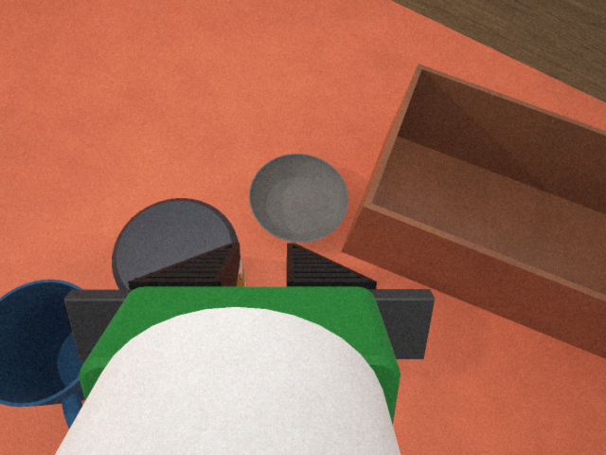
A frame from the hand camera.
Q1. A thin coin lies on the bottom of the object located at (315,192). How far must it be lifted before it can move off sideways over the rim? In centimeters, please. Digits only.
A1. 1.7

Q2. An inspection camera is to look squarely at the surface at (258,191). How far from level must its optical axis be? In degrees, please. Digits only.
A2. 40

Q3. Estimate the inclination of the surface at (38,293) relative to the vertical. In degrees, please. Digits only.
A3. 2

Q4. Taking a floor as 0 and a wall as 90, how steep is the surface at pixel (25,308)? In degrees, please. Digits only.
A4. 88

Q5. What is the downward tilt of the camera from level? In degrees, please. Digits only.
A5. 66

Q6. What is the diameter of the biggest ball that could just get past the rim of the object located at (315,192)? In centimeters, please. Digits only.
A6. 8.6

